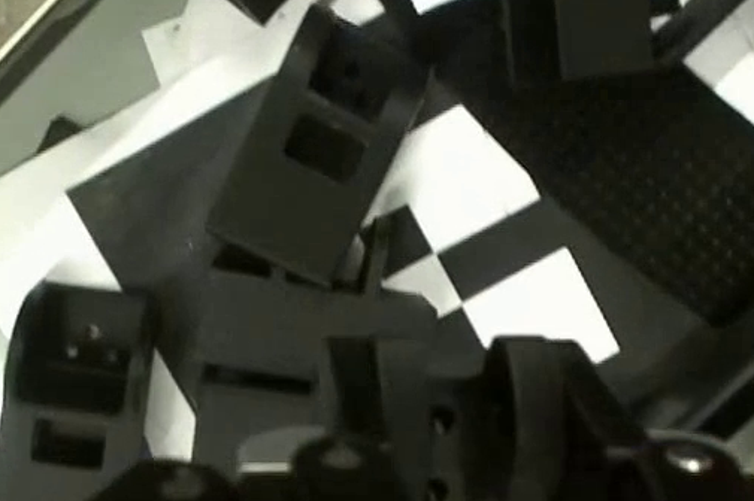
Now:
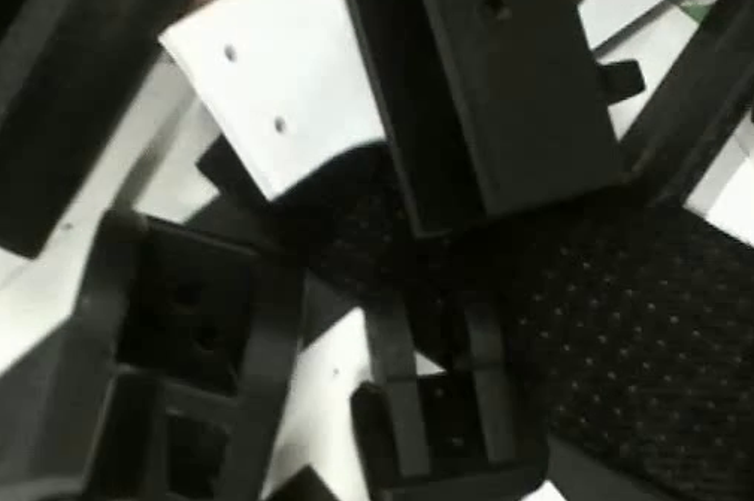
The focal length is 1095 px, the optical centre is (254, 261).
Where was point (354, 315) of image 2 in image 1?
[456, 109]
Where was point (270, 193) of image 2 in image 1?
[420, 9]
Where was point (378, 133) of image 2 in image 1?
out of view
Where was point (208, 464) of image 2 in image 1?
[349, 164]
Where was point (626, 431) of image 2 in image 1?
[626, 224]
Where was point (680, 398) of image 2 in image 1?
[668, 209]
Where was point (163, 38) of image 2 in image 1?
out of view
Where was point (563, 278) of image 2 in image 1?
[603, 110]
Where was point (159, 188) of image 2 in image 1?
out of view
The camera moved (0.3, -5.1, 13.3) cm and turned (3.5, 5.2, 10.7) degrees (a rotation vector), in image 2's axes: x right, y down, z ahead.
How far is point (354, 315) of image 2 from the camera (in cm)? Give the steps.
Same point in image 1: (456, 109)
Lens distortion: small
Corrected for the turn = (456, 109) rotated by (-3.5, -5.2, -10.7) degrees = (329, 153)
Shift in y = 153 - 315 = -162 px
Pixels from centre = 153 - 261 = -108 px
Depth = (focal length * move down - pixels from centre * move ahead) / shift = (1095 * (-5.1) - (-108) * 13.3) / (-162) = (-5584.5 - (-1436.4)) / (-162) = -4148.1 / (-162) = 25.6 cm
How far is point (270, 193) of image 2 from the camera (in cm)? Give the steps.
Same point in image 1: (420, 9)
Lens distortion: small
Corrected for the turn = (420, 9) rotated by (-3.5, -5.2, -10.7) degrees = (276, 63)
Shift in y = 63 - 193 = -130 px
Pixels from centre = 63 - 261 = -198 px
Depth = (focal length * move down - pixels from centre * move ahead) / shift = (1095 * (-5.1) - (-198) * 13.3) / (-130) = (-5584.5 - (-2633.4)) / (-130) = -2951.1 / (-130) = 22.7 cm
